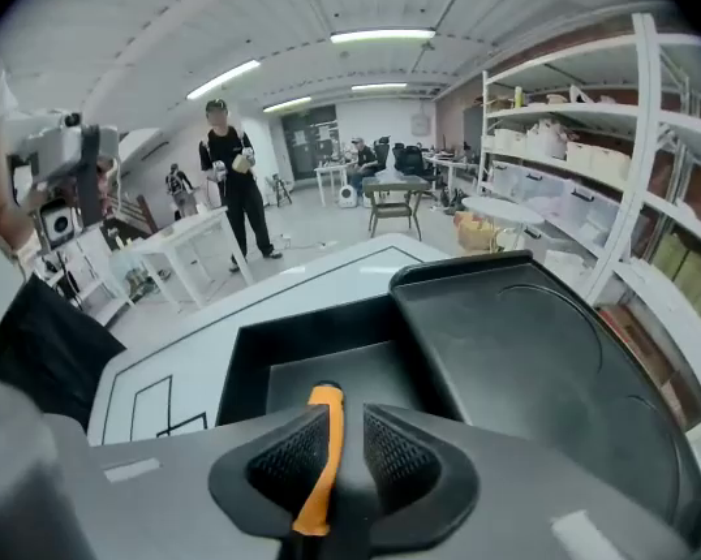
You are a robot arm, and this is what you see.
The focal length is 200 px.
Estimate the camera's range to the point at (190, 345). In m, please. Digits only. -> 0.21
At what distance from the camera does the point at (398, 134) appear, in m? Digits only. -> 5.21
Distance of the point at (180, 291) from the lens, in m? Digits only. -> 1.97
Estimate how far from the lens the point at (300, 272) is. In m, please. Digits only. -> 0.31
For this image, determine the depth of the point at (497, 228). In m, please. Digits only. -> 1.86
